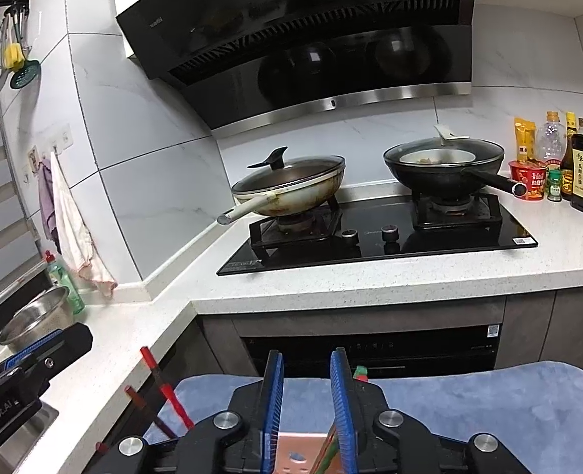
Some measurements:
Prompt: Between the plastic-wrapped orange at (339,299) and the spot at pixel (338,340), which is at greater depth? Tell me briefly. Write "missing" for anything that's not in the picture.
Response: missing

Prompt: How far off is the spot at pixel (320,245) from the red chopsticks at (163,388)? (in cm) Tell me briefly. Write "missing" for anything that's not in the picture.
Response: Straight line: 57.8 cm.

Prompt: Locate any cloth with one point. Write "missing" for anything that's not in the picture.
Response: (506,423)

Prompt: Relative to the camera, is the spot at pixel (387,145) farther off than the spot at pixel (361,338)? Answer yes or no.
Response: Yes

